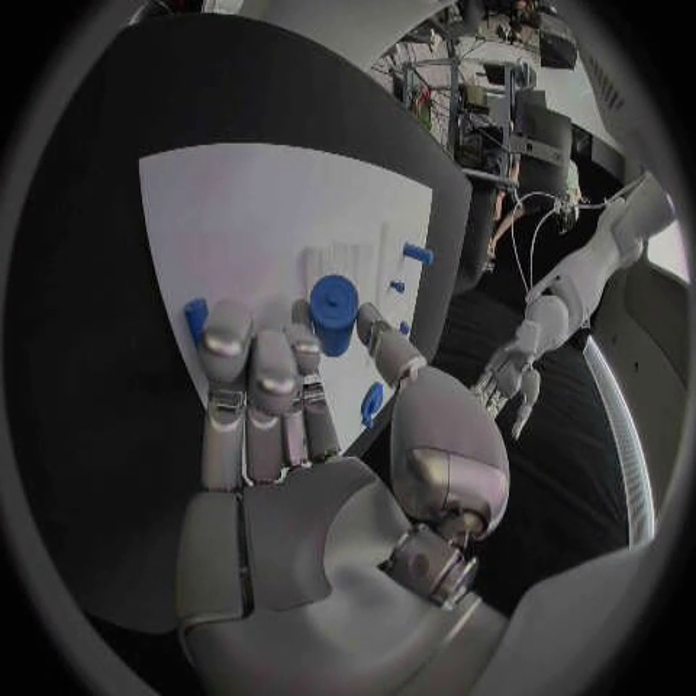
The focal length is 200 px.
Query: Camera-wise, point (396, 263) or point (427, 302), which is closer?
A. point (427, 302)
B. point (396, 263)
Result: B. point (396, 263)
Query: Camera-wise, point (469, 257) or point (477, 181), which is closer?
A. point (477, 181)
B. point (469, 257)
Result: A. point (477, 181)
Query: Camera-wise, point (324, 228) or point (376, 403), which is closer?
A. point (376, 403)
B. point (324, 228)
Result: B. point (324, 228)
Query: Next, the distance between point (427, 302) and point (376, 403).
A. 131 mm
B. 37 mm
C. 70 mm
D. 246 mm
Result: D. 246 mm
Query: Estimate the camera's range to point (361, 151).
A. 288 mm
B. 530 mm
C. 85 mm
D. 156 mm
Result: D. 156 mm
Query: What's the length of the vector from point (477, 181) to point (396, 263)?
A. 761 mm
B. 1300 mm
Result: B. 1300 mm
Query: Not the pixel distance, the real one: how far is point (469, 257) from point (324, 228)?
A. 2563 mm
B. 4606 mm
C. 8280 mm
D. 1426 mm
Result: D. 1426 mm
